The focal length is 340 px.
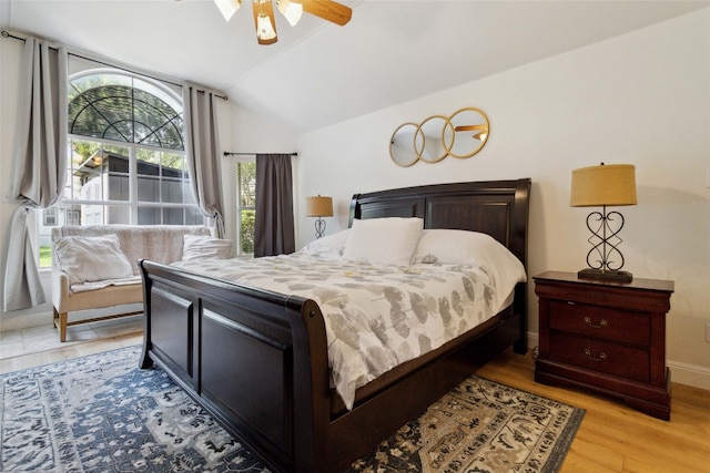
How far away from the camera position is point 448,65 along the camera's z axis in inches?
120

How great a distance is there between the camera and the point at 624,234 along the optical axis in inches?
95.3

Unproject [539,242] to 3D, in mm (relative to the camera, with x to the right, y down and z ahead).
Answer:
(1532, 46, 2809)

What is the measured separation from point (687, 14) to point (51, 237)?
5396 millimetres

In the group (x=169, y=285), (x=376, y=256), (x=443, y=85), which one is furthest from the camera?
(x=443, y=85)

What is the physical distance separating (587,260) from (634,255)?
0.27m

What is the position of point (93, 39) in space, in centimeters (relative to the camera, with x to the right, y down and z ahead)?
(-264, -200, 343)

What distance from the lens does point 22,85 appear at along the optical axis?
3336mm

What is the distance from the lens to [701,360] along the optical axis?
85.1 inches

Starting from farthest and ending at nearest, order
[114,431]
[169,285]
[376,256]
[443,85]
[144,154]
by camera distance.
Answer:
1. [144,154]
2. [443,85]
3. [376,256]
4. [169,285]
5. [114,431]

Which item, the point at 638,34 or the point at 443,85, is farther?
the point at 443,85

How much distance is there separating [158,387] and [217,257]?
80.8 inches

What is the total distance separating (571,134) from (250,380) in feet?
9.23

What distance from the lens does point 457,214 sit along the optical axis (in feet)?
10.2

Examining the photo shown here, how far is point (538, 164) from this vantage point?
2814mm

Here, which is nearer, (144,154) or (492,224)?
(492,224)

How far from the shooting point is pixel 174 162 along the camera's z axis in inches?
180

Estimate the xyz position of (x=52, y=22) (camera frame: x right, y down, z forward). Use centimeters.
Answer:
(-284, -201, 318)

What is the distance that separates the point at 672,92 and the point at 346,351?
2.72m

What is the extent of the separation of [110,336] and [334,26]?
3.58m

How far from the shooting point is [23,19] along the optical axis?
313 centimetres

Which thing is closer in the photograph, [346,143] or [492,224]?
[492,224]

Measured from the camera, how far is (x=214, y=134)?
15.3 feet
